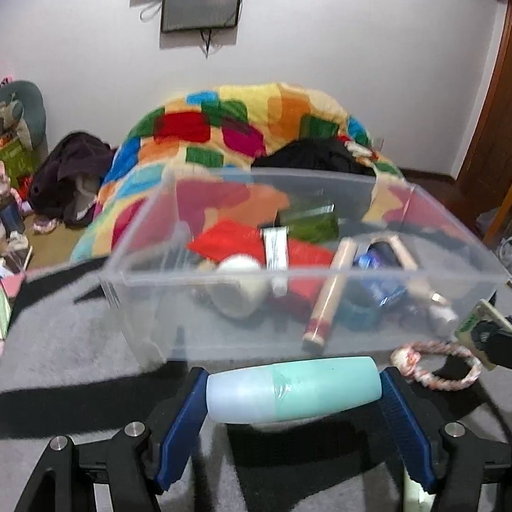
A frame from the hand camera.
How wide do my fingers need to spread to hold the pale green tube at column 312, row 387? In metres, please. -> Around 0.022 m
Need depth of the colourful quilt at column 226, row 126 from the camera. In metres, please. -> Around 0.680 m
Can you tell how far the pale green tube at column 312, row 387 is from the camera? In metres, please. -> Around 0.103 m
